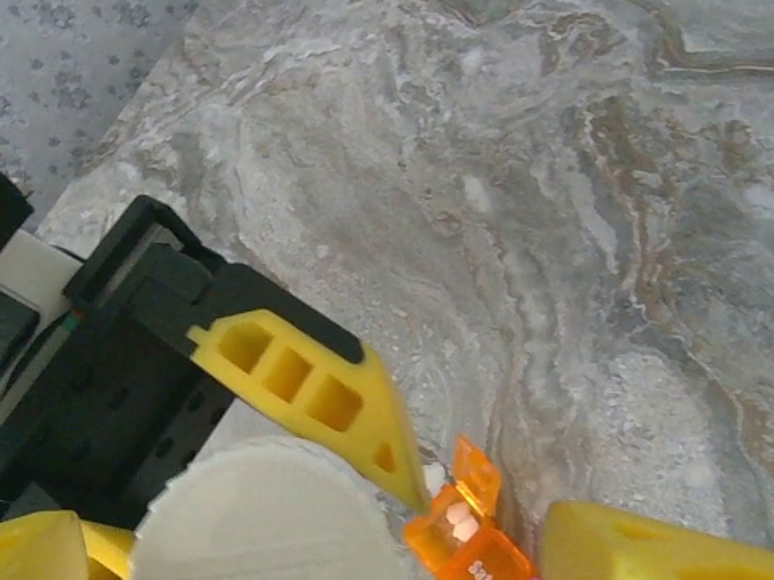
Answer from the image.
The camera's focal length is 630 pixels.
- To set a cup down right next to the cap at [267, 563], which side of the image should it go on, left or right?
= left
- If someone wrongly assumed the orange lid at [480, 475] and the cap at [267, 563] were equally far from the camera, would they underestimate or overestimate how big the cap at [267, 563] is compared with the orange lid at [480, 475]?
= overestimate
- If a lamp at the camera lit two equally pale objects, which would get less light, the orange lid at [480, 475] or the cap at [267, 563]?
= the orange lid
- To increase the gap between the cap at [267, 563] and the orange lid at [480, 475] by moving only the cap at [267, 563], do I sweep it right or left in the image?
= left
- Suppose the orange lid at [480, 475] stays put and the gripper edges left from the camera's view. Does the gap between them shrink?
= no
